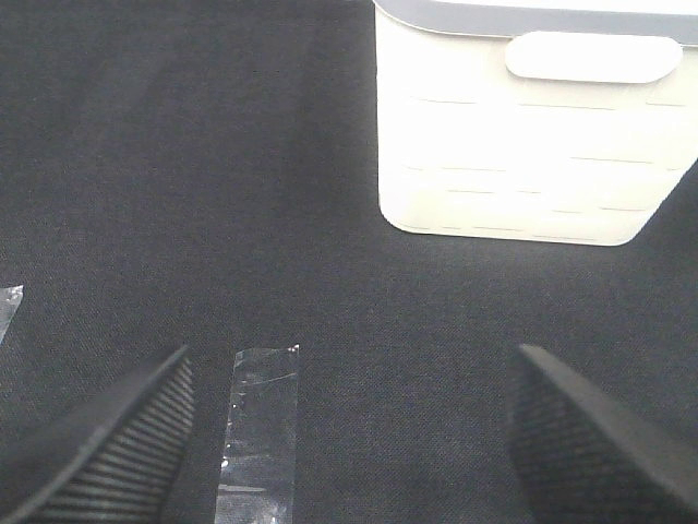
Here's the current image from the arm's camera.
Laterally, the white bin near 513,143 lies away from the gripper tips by 10.8 centimetres right.
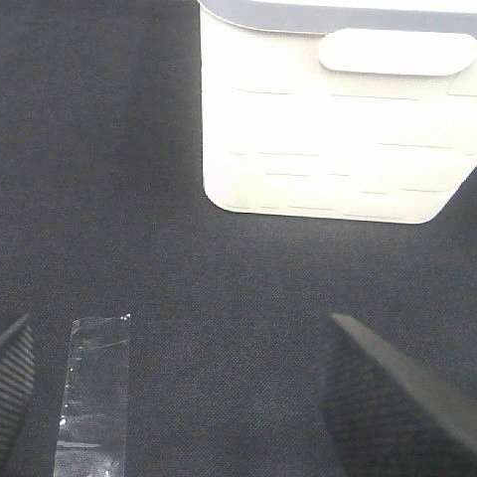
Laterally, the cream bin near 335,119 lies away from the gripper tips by 11.1 centimetres right.
